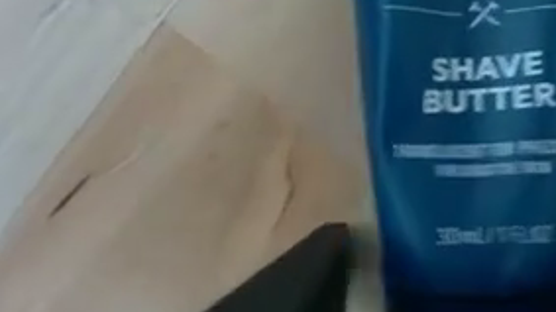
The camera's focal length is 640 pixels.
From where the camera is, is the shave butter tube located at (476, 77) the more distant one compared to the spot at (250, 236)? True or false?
False.

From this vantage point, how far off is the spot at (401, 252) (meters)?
Approximately 0.087 m.

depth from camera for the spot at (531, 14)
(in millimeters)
Approximately 78 mm.

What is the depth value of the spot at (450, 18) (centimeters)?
Approximately 8.0 cm.

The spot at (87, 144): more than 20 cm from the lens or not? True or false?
False.

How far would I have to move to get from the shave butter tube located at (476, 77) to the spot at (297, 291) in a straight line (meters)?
Approximately 0.036 m.

